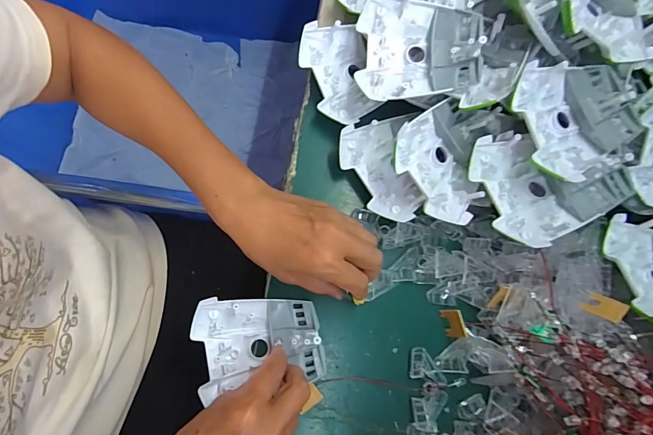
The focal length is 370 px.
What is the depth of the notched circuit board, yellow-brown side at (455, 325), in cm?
34.0
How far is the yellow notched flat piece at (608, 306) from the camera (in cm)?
30.0
